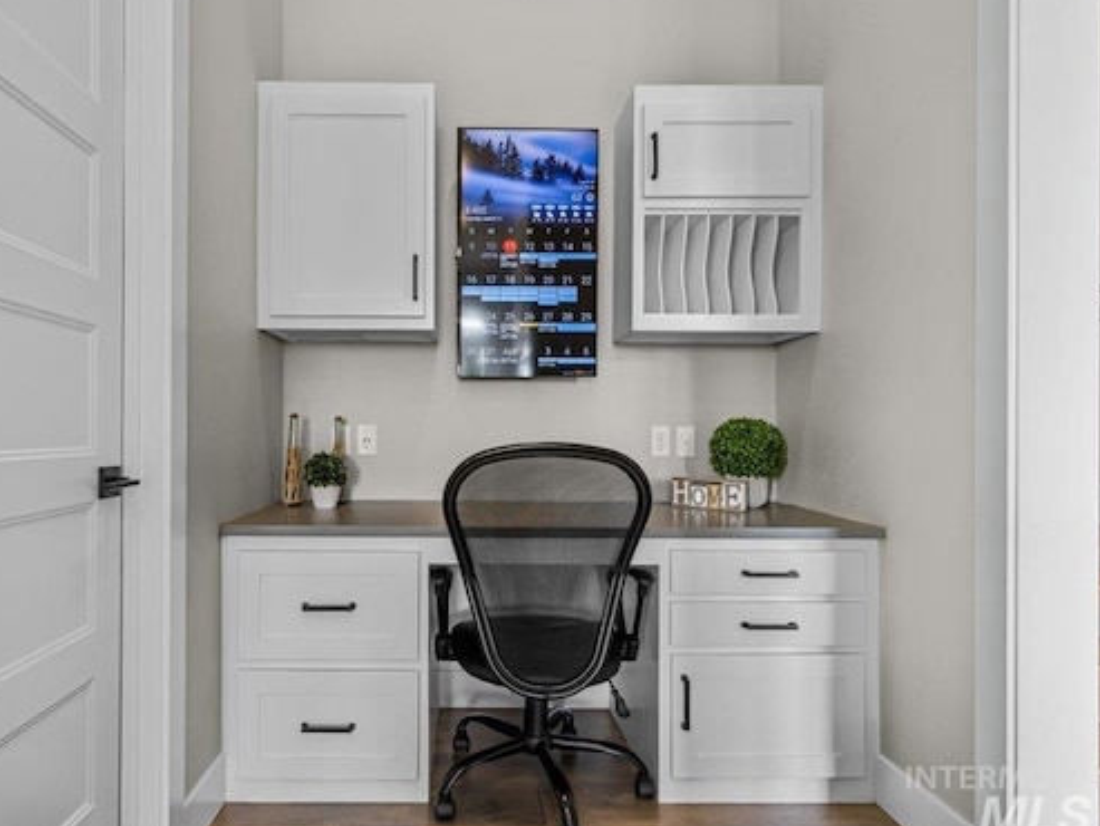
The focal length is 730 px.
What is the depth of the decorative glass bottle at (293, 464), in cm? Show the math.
Opposite edges: (296, 412), (292, 506)
Physical size ~ 32.8 cm
Size in pixels = sqrt((296 - 292)**2 + (506 - 412)**2) = 94 px
Depth = focal length * physical size / size in pixels = 730 * 32.8 / 94 = 254.7 cm
